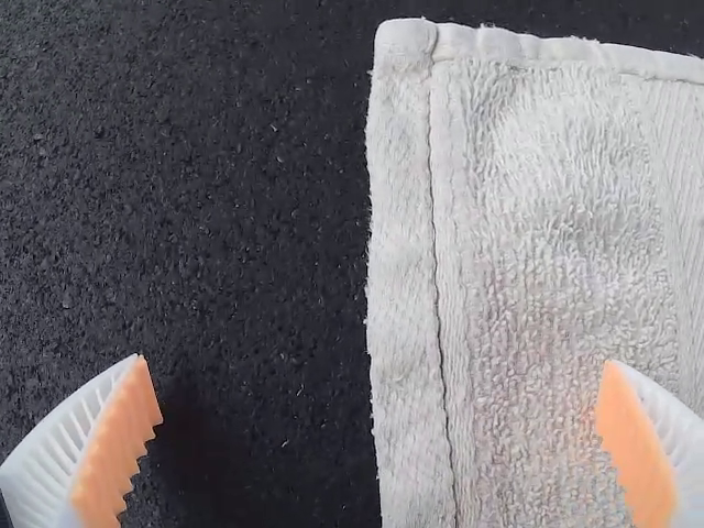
Could you tell me how far apart point (351, 460) and point (572, 199) really are? Use inches. Answer: 2.7
Estimate the camera's range to point (228, 210). Use inches. Answer: 4.7
How far is it from point (72, 305) over to point (97, 492)? Use inches. Answer: 1.9
